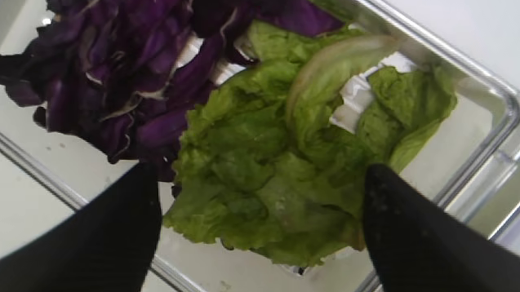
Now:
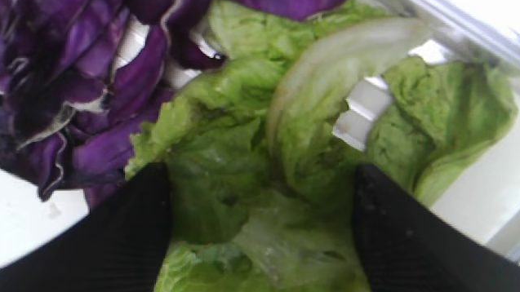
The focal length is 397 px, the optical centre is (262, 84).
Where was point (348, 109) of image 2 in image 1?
[342, 103]
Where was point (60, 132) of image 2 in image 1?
[129, 113]
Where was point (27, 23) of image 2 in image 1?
[122, 30]
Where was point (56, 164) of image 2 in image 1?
[126, 135]
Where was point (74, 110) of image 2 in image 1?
[141, 98]
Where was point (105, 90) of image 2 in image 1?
[167, 83]
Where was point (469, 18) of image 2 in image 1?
[418, 31]
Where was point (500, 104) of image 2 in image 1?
[444, 93]
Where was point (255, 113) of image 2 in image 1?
[278, 98]
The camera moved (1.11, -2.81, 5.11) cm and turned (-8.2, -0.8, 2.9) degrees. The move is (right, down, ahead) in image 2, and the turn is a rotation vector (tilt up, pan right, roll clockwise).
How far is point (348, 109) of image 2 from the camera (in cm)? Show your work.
Same point in image 1: (342, 103)
Lens distortion: small
With the camera's turn undone = (342, 103) rotated by (8.2, 0.8, -2.9) degrees = (348, 42)
Shift in y = 42 − 109 = -67 px
Pixels from centre = 42 − 84 = -42 px
Depth = (focal length × move down − pixels from centre × move ahead) / shift = (397 × (-2.81) − (-42) × 5.11) / (-67) = (-1115.57 − (-214.62)) / (-67) = -900.95 / (-67) = 13.4 cm
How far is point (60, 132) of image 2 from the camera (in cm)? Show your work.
Same point in image 1: (129, 113)
Lens distortion: small
With the camera's turn undone = (129, 113) rotated by (8.2, 0.8, -2.9) degrees = (136, 63)
Shift in x = 136 − 60 = 76 px
Pixels from centre = 136 − 262 = -126 px
Depth = (focal length × move right − pixels from centre × move ahead) / shift = (397 × 1.11 − (-126) × 5.11) / 76 = (440.67 − (-643.86)) / 76 = 1084.53 / 76 = 14.3 cm
